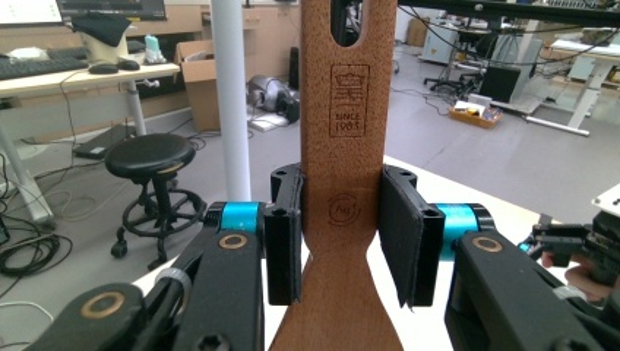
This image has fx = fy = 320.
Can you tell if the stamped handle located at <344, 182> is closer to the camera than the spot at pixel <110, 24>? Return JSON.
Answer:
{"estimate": true}
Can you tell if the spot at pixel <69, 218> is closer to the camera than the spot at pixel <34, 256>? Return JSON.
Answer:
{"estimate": false}
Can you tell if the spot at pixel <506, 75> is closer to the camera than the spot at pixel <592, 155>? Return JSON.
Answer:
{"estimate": false}
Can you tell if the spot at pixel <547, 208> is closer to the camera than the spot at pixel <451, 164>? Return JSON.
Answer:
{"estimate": true}
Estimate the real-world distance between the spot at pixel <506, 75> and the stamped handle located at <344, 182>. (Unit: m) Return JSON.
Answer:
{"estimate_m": 3.70}
